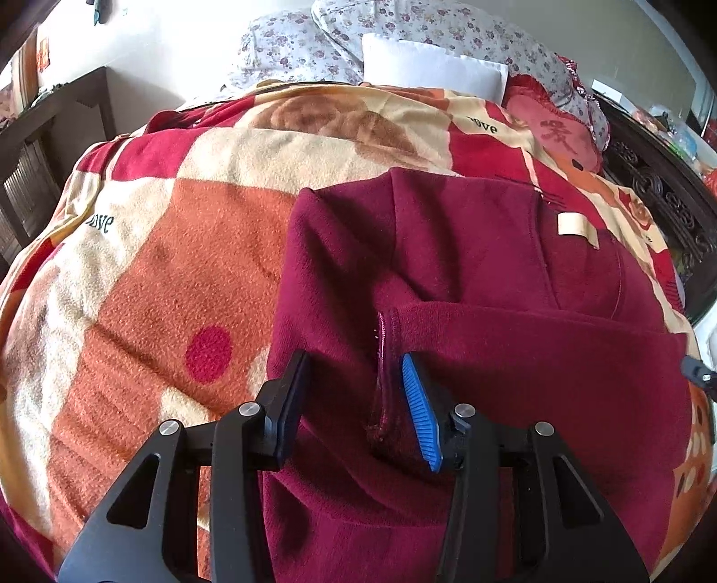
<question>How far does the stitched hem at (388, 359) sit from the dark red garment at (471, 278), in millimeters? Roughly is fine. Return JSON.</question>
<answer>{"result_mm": 81}</answer>
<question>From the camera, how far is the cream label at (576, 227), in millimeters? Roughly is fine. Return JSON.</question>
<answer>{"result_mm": 157}</answer>
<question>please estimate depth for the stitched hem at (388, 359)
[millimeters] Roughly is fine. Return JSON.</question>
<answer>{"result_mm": 112}</answer>
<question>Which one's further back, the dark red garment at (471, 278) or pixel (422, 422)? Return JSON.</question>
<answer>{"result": "dark red garment at (471, 278)"}</answer>
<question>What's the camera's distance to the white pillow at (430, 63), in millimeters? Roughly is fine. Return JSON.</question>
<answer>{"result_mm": 486}</answer>
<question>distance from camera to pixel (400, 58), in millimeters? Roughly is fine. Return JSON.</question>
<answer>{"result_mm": 492}</answer>
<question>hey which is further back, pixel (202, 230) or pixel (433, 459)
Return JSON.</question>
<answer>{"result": "pixel (202, 230)"}</answer>
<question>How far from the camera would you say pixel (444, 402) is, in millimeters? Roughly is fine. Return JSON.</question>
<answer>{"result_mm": 83}</answer>
